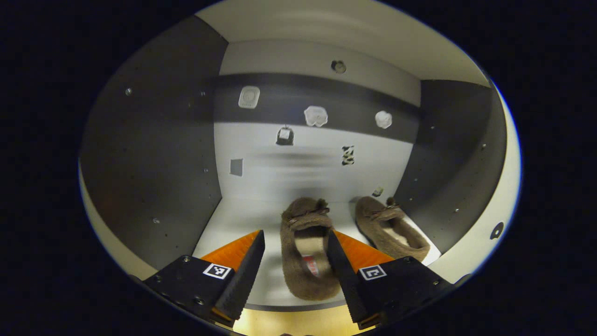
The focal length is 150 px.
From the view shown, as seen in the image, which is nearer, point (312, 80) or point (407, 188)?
point (312, 80)

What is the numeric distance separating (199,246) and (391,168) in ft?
1.524

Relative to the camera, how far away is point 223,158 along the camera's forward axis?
0.290 metres

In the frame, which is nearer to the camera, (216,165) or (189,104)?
(189,104)

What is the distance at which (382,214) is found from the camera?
21.4 cm

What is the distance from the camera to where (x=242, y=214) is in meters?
0.290

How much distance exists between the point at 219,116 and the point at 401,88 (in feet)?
1.332

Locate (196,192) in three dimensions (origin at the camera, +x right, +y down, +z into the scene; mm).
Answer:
(-174, 41, 210)

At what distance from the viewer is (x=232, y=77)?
0.208 m

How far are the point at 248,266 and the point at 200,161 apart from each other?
217mm

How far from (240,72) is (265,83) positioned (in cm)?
5.8

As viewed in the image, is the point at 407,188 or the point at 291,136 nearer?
the point at 291,136

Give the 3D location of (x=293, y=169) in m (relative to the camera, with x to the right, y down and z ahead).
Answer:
(-0.012, -0.004, 0.319)

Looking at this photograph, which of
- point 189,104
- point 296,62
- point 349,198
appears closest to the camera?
point 189,104

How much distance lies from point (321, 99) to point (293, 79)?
2.66 inches

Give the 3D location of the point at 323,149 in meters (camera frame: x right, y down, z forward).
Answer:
(0.051, -0.050, 0.300)

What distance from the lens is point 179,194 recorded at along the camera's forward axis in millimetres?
159

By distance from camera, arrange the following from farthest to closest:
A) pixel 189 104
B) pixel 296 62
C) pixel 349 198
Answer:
pixel 349 198
pixel 296 62
pixel 189 104

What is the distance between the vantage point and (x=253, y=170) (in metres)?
0.312

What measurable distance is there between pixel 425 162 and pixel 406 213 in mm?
163

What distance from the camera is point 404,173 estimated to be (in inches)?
13.65

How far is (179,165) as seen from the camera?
159 mm

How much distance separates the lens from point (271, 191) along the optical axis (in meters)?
0.342
